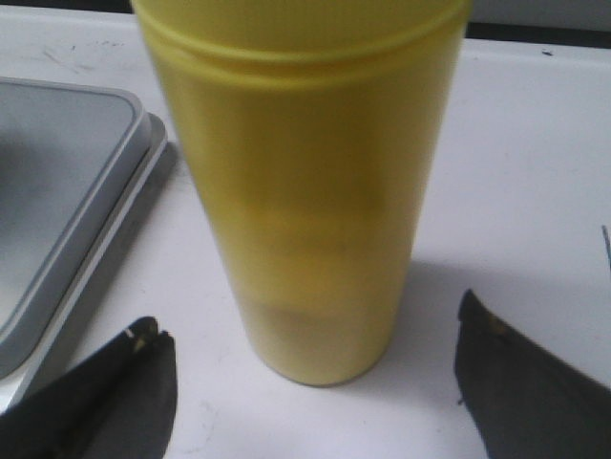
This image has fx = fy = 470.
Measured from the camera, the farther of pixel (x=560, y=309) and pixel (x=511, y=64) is pixel (x=511, y=64).
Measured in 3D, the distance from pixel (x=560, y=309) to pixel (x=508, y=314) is 22 millimetres.
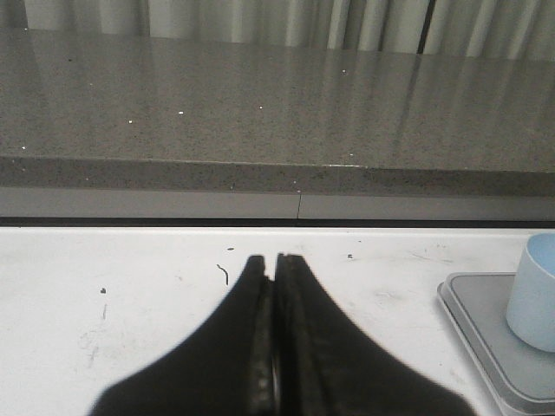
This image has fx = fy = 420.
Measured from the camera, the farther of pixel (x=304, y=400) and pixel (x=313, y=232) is pixel (x=313, y=232).
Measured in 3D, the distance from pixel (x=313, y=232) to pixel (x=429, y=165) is 170 millimetres.
